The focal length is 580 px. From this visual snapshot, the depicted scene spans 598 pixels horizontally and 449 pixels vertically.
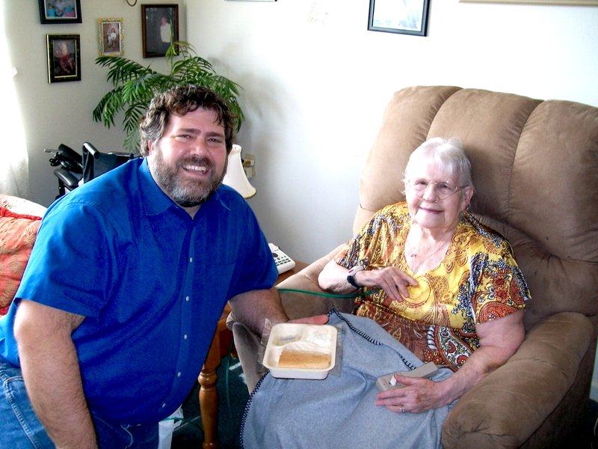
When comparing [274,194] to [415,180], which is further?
[274,194]

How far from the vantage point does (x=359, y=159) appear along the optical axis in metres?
2.67

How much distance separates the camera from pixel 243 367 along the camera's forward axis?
5.67ft

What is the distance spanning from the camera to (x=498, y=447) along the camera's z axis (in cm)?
121

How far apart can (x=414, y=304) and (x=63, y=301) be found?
96 centimetres

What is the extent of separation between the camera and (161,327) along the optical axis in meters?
1.37

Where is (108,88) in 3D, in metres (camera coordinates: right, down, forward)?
(-1.03, -0.73, 3.12)

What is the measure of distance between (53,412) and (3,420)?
16cm

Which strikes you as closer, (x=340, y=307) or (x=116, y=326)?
(x=116, y=326)

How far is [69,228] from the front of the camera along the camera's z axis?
1.21 m

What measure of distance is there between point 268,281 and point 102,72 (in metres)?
1.96

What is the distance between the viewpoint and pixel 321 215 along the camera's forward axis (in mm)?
2920

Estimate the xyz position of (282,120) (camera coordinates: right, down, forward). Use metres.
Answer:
(-0.09, -0.53, 2.95)

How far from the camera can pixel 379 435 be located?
1.38 metres

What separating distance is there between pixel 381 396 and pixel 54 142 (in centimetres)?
230

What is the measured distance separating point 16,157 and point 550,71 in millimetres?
2365

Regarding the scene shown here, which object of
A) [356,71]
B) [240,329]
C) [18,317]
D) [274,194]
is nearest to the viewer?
[18,317]

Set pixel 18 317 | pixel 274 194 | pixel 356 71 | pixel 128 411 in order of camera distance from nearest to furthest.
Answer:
1. pixel 18 317
2. pixel 128 411
3. pixel 356 71
4. pixel 274 194

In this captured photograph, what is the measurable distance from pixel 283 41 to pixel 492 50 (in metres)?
1.07

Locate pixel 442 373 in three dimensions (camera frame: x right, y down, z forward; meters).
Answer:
(0.38, 0.40, 1.54)

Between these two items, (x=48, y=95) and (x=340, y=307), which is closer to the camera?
(x=340, y=307)

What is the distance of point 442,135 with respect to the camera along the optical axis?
1819 millimetres

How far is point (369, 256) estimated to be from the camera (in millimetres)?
1833
